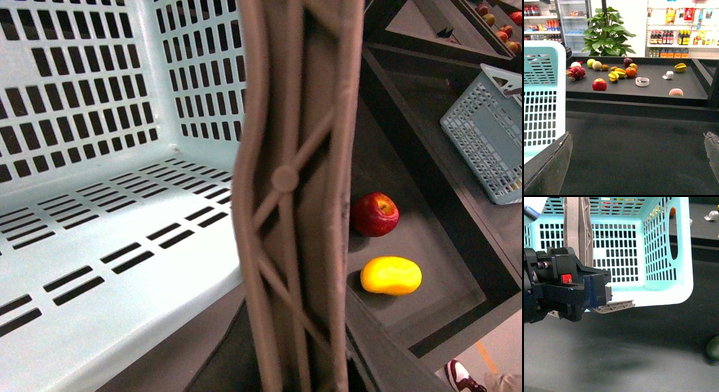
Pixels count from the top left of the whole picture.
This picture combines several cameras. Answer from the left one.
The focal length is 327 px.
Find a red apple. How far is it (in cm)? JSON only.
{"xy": [374, 213], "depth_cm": 56.6}
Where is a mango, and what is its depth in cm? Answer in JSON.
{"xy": [391, 275], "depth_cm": 51.7}
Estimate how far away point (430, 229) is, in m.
0.703
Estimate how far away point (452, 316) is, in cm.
59.1
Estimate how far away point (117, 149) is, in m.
0.325
